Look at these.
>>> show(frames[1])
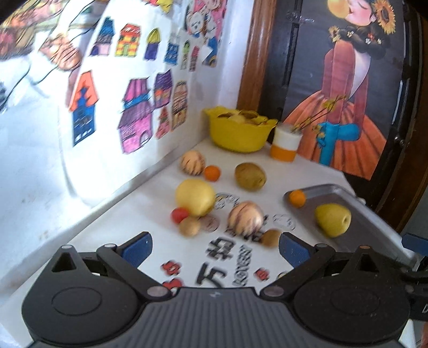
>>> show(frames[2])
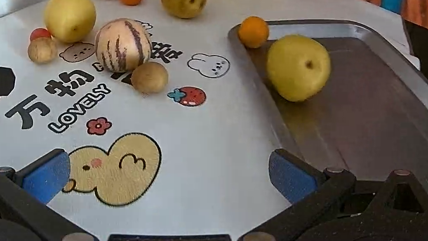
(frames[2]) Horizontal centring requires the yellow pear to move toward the left.
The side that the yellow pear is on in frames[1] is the right.
